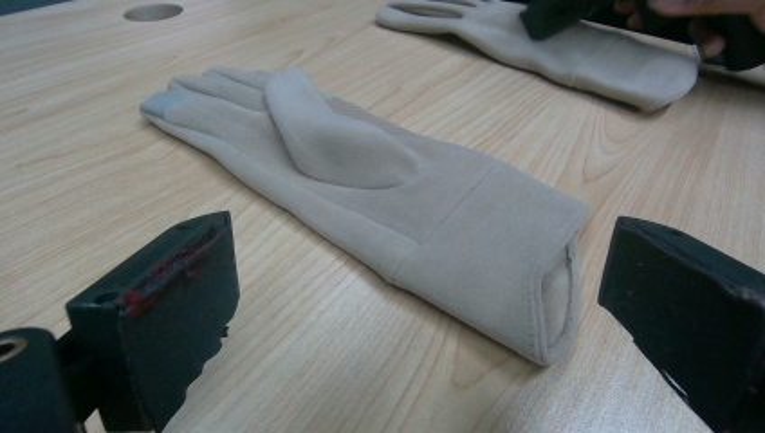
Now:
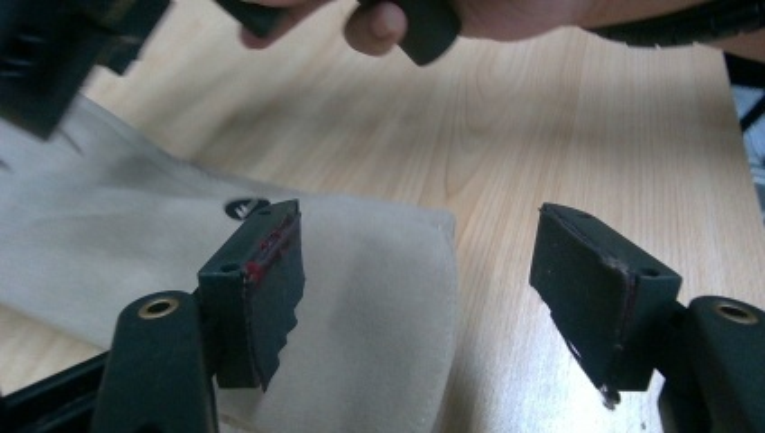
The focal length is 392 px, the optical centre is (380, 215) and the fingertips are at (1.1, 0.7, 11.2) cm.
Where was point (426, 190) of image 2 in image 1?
[566, 173]
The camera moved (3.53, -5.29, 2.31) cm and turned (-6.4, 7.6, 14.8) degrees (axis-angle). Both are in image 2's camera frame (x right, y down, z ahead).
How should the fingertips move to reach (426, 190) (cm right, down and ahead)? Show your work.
Same point in image 1: (566, 173)
Lens distortion: small
Without the rotation = (566, 173) rotated by (6.4, -7.6, -14.8) degrees = (488, 93)
Shift in y = 93 − 190 = -97 px
Pixels from centre = 93 − 215 = -122 px
Depth = (focal length × move down − pixels from centre × move ahead) / shift = (392 × (-5.29) − (-122) × 2.31) / (-97) = (-2073.68 − (-281.82)) / (-97) = -1791.86 / (-97) = 18.5 cm
Right of the camera = (x − centre x) × depth / focal length = (426 − 380) × 18.5 / 392 = 2.2 cm
Down from the camera = (y − centre y) × depth / focal length = (190 − 215) × 18.5 / 392 = -1.2 cm
Offset = (right, down, depth) − fingertips = (2.2, -1.2, 18.5) − (1.1, 0.7, 11.2) = (1.1, -1.9, 7.3) cm
Would closing now pinch that exact spot? no
